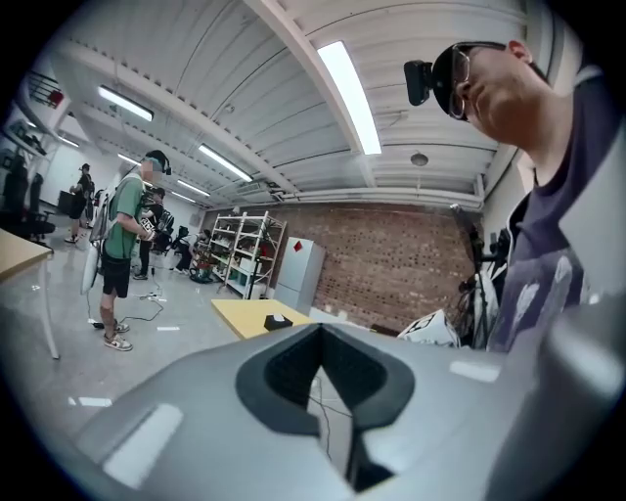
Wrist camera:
- Estimate the distance from the camera to the point at 191,329. Roughly is fine. Answer in a sentence.
- The distance between the lens and the point at 191,329 is 4 feet.
- How far are the point at 191,329 and the tissue box at 279,322 from each other? Roughly is fine. Reply in plain English.
- Straight-line distance, the point at 191,329 to the tissue box at 279,322: 5 feet.
- the tissue box at 279,322 vs the point at 308,276, which is further away
Answer in a sentence.
- In terms of distance to the camera, between the tissue box at 279,322 and the point at 308,276 the larger belongs to the point at 308,276.
- I want to know how far the point at 197,311 is from the camera. Roughly is fine. Answer in a sentence.
- The range from the camera to the point at 197,311 is 6 feet.
- Measure how far the point at 378,176 and the point at 330,222 are from each other. Roughly is fine. Answer in a sentence.
- The Euclidean distance from the point at 378,176 to the point at 330,222 measures 4 feet.
- Kindly provide the distance between the point at 197,311 and the point at 308,276. Roughly is fine. Answer in a sentence.
- The distance from the point at 197,311 to the point at 308,276 is 6 feet.
- How far away from the viewer does the point at 306,275 sit? Roughly is fine. Answer in a sentence.
- The distance from the camera to the point at 306,275 comes out to 8 feet.
- In this picture, how far from the camera is the point at 309,286? Roughly is fine. Answer in a sentence.
- From the viewpoint of this photo, the point at 309,286 is 8 feet away.
